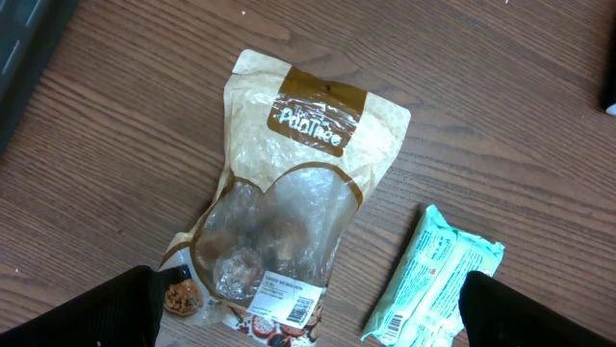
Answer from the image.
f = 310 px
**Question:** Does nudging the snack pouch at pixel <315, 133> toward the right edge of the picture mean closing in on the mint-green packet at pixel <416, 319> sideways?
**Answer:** yes

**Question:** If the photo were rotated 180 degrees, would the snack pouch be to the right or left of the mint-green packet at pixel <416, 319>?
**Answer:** right

